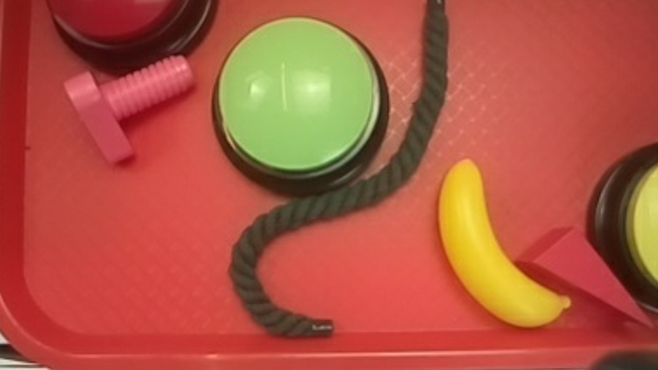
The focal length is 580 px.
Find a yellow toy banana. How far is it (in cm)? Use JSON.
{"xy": [506, 292], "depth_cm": 26.7}
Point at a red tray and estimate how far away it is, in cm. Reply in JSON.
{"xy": [629, 40], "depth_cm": 29.3}
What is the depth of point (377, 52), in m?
0.290
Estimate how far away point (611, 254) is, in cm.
27.0
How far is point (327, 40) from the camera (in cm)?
25.8
